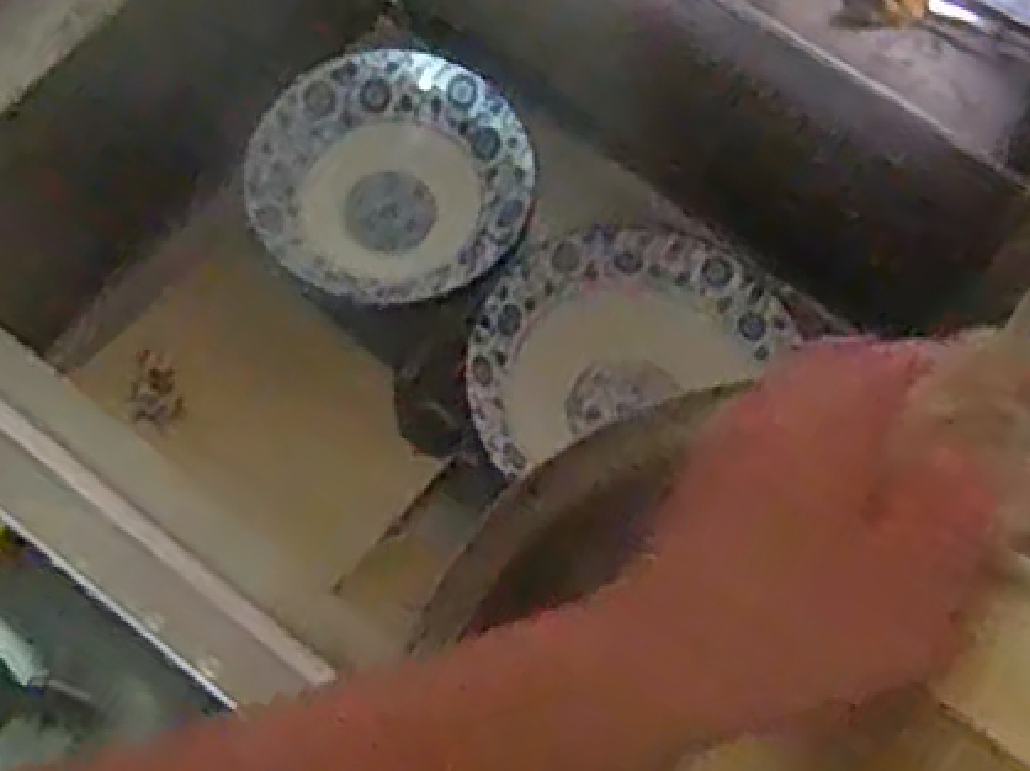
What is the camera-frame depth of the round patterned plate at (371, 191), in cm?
96.8
